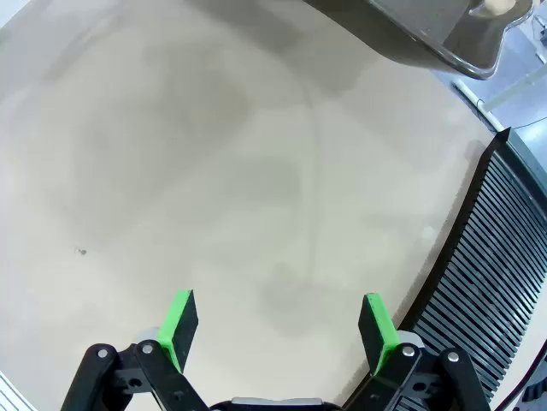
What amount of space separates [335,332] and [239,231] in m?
0.13

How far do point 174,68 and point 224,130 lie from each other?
0.09 metres

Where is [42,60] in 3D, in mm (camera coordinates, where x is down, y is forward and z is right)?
(-185, 255, -276)

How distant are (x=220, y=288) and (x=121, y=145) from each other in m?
0.16

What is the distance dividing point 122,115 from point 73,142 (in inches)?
2.28

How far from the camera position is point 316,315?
262 millimetres

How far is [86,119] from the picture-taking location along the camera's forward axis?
0.839 ft

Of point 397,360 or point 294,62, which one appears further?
point 294,62

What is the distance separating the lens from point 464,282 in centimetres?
26.3

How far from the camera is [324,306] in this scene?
26.4 cm

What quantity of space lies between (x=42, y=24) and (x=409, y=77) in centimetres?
48.5

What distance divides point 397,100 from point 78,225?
14.09 inches

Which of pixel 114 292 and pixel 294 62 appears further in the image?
pixel 294 62

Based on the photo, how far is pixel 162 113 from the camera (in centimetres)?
26.9

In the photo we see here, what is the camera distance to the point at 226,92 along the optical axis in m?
0.28

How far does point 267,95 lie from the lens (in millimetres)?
287

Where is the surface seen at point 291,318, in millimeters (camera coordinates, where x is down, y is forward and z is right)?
(90, 259, 16)

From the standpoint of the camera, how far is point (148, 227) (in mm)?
252

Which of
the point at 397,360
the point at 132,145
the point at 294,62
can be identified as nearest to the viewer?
the point at 397,360

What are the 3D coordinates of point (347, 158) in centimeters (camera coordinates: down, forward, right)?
(-5.5, 29.0, 7.2)

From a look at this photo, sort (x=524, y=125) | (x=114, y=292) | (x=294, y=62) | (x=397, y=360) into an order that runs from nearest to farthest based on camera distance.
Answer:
(x=397, y=360), (x=114, y=292), (x=294, y=62), (x=524, y=125)

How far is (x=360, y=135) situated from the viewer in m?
0.30

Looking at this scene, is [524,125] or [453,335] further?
[524,125]
